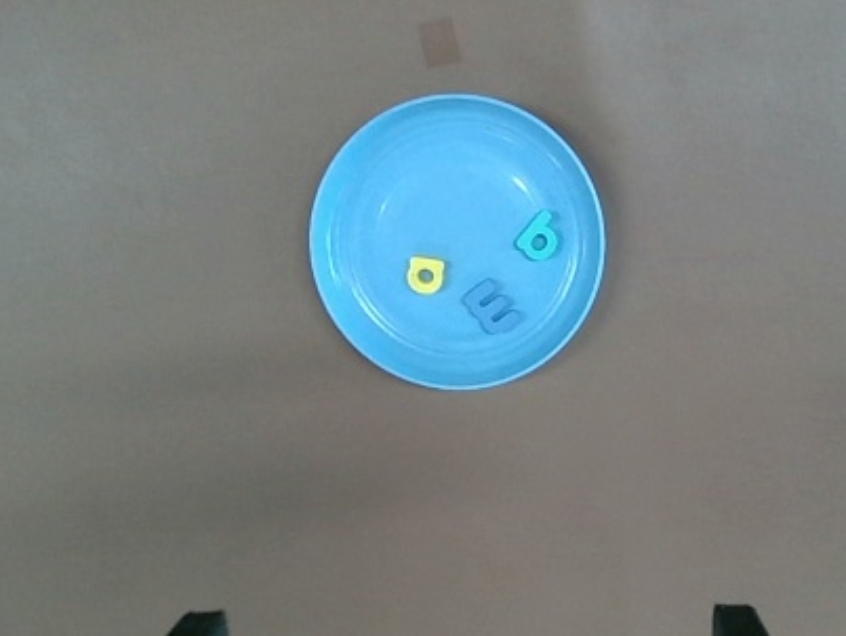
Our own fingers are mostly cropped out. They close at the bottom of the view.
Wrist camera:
Prompt: Measure the gap from the fingertips to the blue plate at [457, 226]. (Unit: centimeters) Roughly is fine. Say it as you would aloud.
Response: Forty-two centimetres

